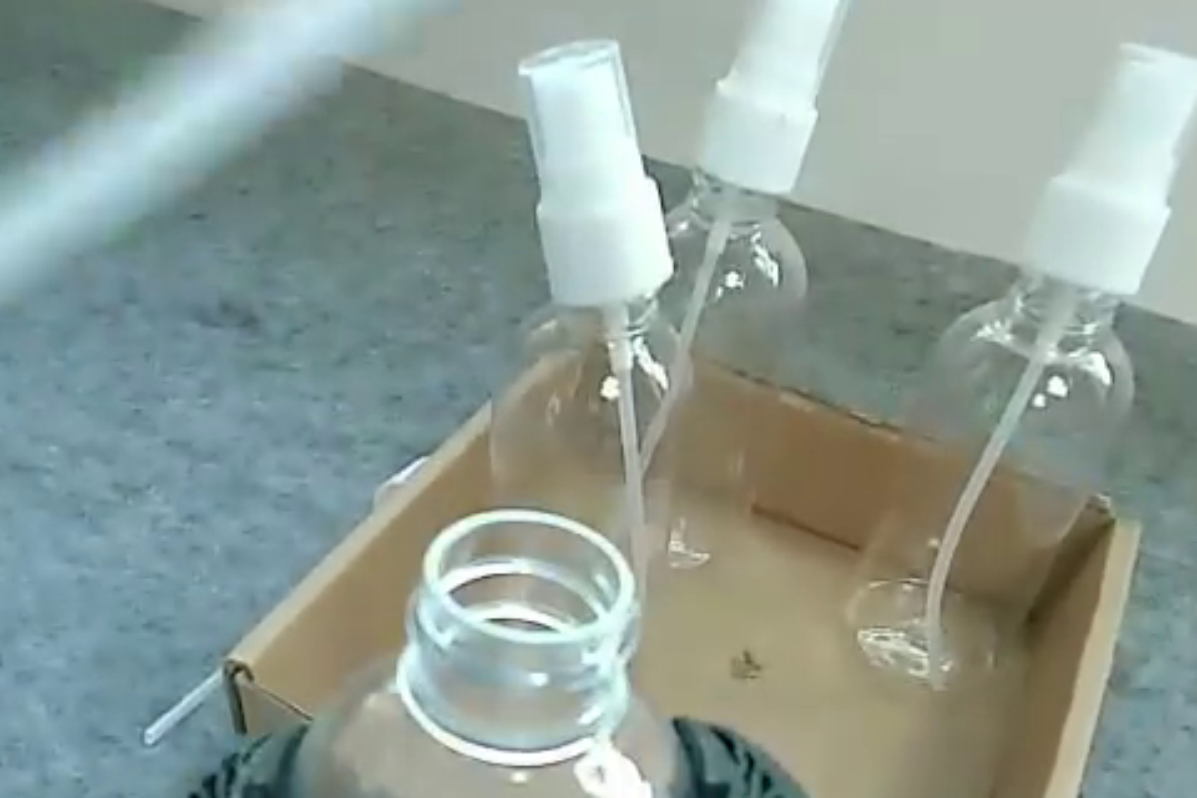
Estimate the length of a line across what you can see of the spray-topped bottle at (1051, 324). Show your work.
Actual size: about 14.9 cm
Edges: (918, 677), (1156, 50)
Apparent size = sqrt((1156 - 918)^2 + (677 - 50)^2) = 671 px
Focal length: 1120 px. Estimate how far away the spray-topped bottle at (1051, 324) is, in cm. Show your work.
Distance from the camera = focal length * actual size / apparent size = 1120 * 14.9 / 671 = 24.9 cm
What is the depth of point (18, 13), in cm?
56.6
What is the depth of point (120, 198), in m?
0.439
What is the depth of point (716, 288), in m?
0.253
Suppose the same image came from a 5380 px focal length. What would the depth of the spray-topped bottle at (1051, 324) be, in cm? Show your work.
Distance from the camera = focal length * actual size / apparent size = 5380 * 14.9 / 671 = 119.5 cm
